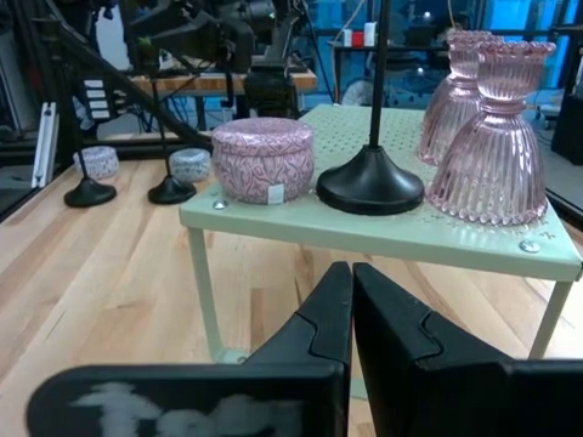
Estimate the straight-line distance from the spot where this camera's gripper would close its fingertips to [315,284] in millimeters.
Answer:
290

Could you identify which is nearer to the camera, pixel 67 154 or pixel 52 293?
pixel 52 293

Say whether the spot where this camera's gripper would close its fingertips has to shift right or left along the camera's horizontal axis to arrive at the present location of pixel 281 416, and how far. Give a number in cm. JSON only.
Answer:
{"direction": "left", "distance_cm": 2.0}

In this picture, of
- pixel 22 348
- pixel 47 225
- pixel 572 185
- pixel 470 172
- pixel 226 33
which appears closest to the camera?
pixel 470 172

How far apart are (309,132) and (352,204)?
49mm

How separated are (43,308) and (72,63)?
47.6cm

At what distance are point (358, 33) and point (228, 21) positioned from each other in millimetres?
4085

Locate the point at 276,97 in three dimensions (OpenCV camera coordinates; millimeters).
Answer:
(-25, -212, 701)

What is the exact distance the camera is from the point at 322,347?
0.206 feet

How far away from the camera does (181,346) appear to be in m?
0.327

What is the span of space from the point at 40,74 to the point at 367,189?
0.655m

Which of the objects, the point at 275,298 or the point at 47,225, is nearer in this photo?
the point at 275,298

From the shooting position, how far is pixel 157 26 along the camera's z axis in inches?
19.02

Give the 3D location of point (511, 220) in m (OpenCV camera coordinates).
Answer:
(0.119, 0.001, 0.205)

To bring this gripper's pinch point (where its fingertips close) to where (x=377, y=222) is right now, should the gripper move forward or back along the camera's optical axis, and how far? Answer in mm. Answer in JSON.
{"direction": "forward", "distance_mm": 108}

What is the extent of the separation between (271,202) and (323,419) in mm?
203

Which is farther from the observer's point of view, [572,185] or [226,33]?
[572,185]

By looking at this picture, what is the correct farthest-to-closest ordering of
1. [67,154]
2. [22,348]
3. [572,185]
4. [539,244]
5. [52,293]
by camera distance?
1. [572,185]
2. [67,154]
3. [52,293]
4. [22,348]
5. [539,244]

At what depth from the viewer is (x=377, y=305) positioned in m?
0.080

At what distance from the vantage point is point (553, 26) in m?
3.977

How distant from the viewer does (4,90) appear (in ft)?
8.467

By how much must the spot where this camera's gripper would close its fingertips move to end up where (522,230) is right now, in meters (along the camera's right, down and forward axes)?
(0.104, -0.012, 0.094)

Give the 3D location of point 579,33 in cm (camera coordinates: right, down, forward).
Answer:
(267.2, -171.8, 344.6)

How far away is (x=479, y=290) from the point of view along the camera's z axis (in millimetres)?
369

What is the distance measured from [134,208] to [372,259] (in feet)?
1.098

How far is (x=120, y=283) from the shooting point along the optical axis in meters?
0.405

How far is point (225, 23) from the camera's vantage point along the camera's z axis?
0.474m
